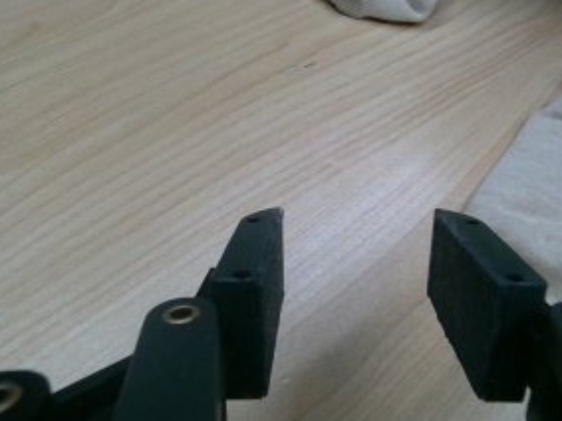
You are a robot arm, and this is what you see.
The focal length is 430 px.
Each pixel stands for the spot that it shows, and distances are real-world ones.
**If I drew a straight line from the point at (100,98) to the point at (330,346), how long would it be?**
~15 centimeters.

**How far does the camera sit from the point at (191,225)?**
~16 centimeters.

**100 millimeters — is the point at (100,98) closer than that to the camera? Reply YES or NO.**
NO.

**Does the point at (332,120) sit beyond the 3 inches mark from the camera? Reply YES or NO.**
YES.

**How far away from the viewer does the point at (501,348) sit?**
~7 centimeters.

